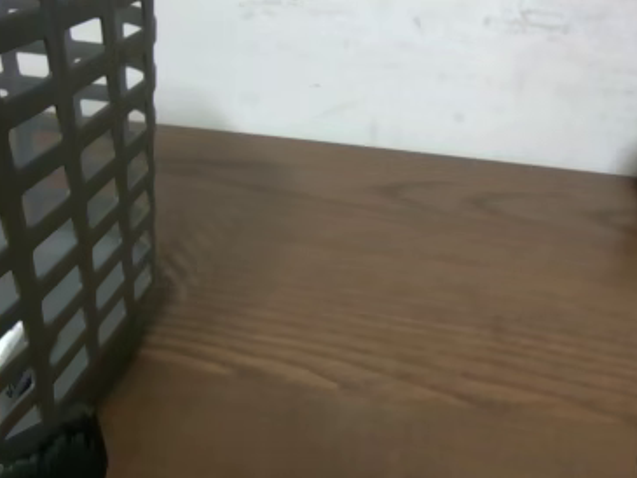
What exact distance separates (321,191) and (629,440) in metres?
0.333

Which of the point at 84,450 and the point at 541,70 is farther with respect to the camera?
the point at 541,70

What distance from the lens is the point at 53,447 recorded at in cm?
8.8

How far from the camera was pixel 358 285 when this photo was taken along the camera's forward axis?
414mm

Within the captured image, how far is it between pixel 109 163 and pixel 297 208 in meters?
0.250

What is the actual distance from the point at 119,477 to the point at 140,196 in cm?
14.1

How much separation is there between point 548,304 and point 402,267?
0.111m

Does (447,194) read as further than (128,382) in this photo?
Yes

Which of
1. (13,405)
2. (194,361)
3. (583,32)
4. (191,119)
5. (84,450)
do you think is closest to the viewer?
(84,450)

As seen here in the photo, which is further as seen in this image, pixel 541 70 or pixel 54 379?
pixel 541 70

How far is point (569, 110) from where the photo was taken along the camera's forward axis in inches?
22.15

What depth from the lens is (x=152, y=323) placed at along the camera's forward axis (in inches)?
14.84

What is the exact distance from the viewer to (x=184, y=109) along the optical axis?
0.651 meters

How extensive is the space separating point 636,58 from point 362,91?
0.896 ft

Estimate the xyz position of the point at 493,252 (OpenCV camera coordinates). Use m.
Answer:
(0.143, 0.011, 0.454)

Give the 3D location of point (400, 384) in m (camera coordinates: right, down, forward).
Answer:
(0.049, 0.086, 0.332)

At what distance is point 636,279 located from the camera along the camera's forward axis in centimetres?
42.2

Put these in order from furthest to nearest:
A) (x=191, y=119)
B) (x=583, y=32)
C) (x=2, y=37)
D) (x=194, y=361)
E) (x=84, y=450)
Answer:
1. (x=191, y=119)
2. (x=583, y=32)
3. (x=194, y=361)
4. (x=2, y=37)
5. (x=84, y=450)

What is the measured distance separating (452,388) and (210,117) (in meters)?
0.439

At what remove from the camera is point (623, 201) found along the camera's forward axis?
53.3 cm

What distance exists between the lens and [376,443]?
0.977 feet

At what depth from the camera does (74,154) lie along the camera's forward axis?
0.785 feet

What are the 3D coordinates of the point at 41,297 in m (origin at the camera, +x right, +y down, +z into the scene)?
(-0.111, 0.024, 0.238)
